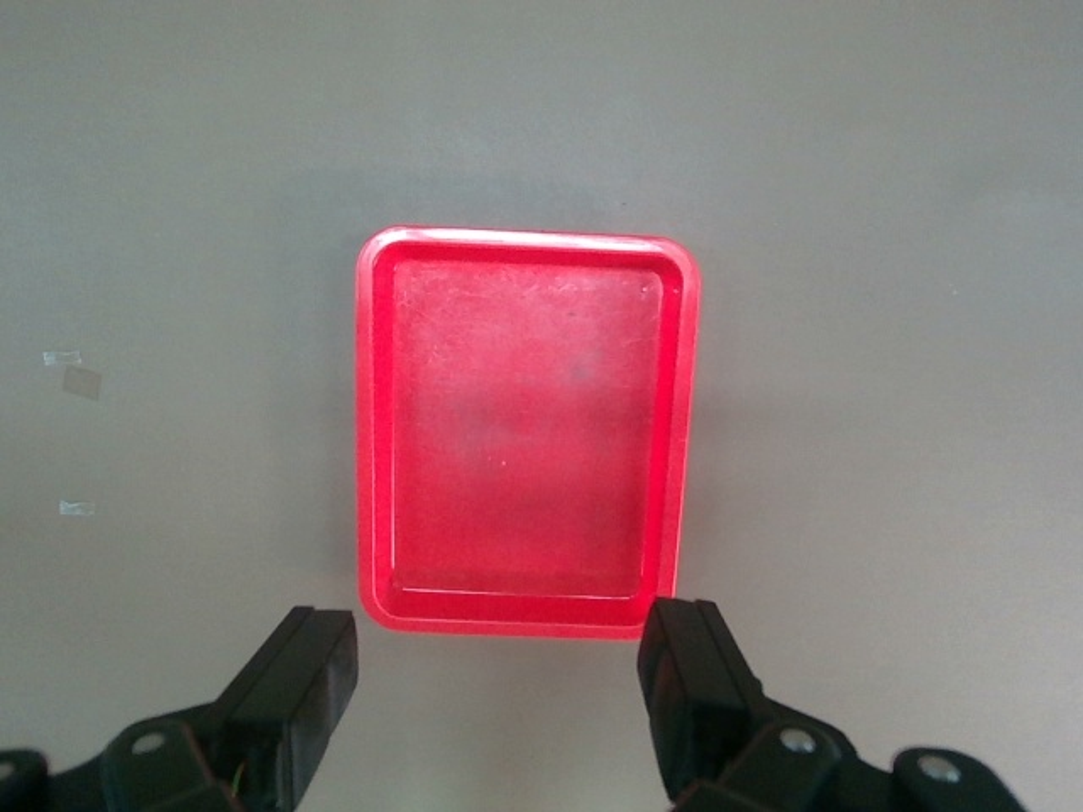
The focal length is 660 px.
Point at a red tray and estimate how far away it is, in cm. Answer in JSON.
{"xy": [525, 359], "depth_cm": 54.0}
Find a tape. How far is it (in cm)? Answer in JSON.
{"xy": [70, 508], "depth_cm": 56.5}
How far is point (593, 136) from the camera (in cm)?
51.0
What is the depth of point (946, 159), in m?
0.512
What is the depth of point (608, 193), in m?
0.518
